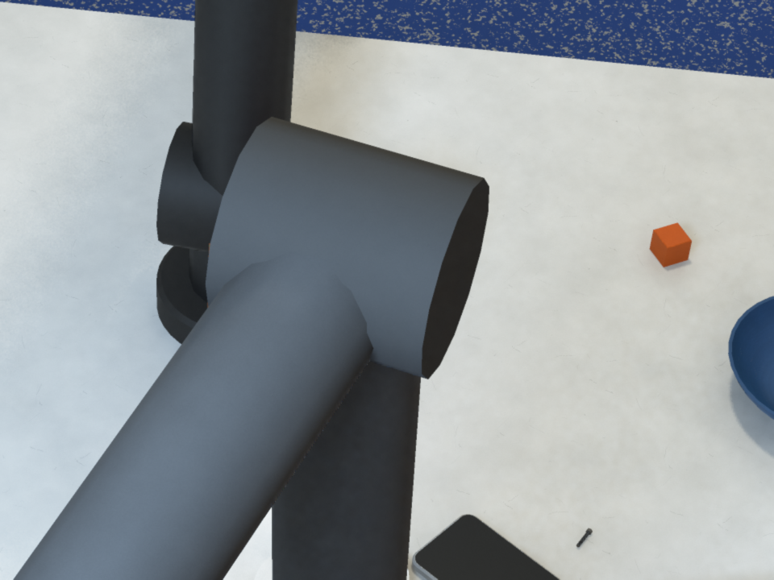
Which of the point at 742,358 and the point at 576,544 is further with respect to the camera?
the point at 742,358

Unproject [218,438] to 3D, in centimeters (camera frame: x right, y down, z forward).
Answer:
(-7.3, 6.5, 107.5)

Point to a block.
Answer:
(670, 245)

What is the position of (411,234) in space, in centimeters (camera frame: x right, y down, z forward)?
(1.1, -2.5, 111.2)

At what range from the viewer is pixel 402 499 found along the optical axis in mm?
1290

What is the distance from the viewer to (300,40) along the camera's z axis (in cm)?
234.9

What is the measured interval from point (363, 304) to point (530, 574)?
82.5cm

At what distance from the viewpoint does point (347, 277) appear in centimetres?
111.6

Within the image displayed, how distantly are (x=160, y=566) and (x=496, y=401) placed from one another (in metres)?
1.009

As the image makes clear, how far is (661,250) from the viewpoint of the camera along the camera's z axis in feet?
7.080

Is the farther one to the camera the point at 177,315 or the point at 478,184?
the point at 177,315

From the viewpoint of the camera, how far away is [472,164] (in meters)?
2.242

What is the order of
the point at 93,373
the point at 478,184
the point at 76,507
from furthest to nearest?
1. the point at 93,373
2. the point at 478,184
3. the point at 76,507

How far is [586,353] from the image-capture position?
2.086 meters

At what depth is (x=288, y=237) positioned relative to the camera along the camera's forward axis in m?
1.121

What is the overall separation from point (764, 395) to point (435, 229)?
0.994 metres

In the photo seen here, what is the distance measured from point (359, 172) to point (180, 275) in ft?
3.133

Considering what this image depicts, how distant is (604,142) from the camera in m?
2.275
